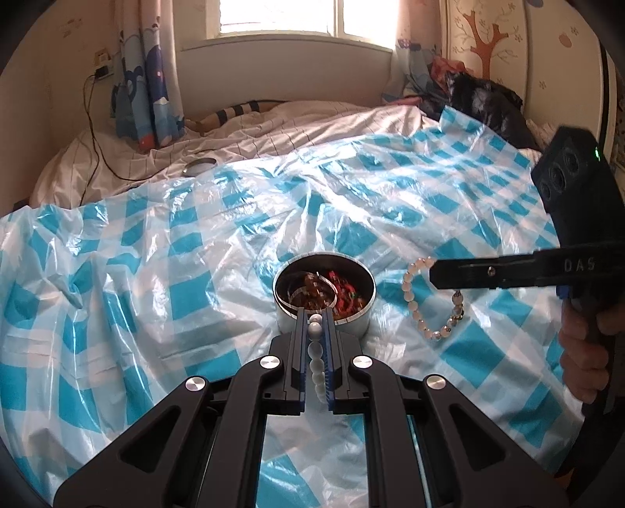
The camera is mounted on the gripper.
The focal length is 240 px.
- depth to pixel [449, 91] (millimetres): 720
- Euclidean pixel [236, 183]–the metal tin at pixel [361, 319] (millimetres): 410
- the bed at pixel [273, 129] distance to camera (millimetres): 759
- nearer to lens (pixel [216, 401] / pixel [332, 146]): pixel [216, 401]
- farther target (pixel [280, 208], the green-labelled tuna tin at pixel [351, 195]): not in view
